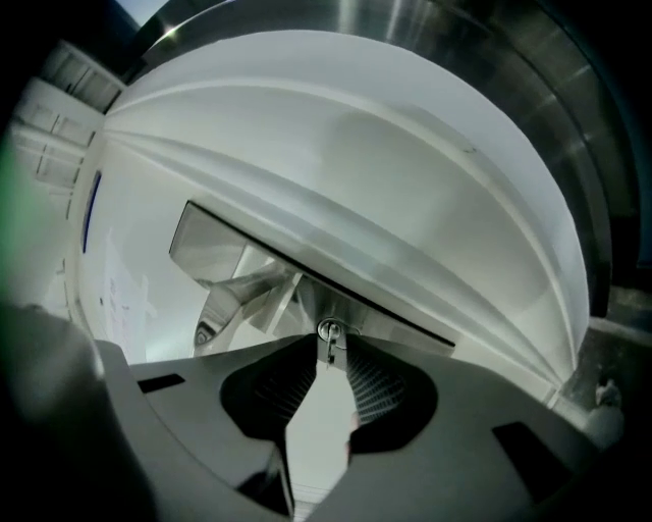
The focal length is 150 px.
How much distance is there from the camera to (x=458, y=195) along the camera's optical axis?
79 mm

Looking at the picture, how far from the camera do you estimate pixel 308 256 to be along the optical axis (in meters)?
0.126

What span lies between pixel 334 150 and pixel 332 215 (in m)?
0.042

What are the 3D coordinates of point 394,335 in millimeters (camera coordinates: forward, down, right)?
(120, 66, 57)

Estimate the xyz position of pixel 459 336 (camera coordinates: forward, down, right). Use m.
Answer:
(0.120, 0.079, 0.134)

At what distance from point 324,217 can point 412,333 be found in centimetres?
12.3

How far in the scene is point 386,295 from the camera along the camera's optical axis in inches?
4.73

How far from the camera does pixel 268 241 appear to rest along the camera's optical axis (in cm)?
12.9

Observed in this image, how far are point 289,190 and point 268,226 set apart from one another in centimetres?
4.6

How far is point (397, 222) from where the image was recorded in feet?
0.297

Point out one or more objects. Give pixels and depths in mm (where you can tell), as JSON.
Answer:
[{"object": "metal lever handle", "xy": [237, 288], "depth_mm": 82}, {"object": "lock", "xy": [328, 328], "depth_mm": 119}, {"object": "key", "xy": [330, 350]}]

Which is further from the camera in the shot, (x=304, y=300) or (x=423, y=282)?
(x=304, y=300)

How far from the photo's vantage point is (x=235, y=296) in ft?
0.243

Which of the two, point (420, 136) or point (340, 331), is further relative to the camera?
point (340, 331)

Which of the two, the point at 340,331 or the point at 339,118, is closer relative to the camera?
the point at 339,118

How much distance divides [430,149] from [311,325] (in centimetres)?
15.4

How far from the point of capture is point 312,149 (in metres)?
0.087

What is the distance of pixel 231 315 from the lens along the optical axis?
7.0 centimetres
